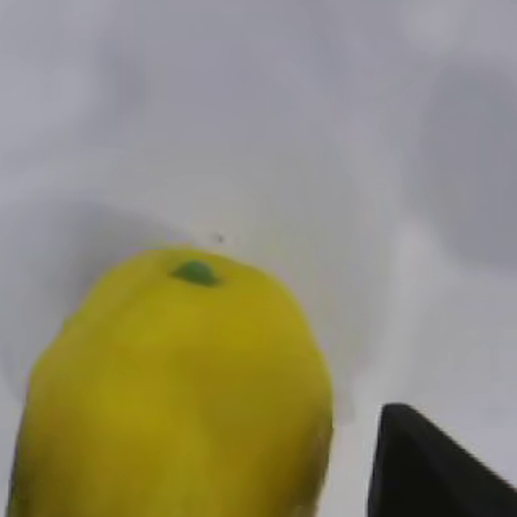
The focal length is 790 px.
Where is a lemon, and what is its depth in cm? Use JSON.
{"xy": [167, 488], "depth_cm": 10.4}
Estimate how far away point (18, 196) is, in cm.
14.9
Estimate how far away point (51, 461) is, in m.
0.113
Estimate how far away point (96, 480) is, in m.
0.108
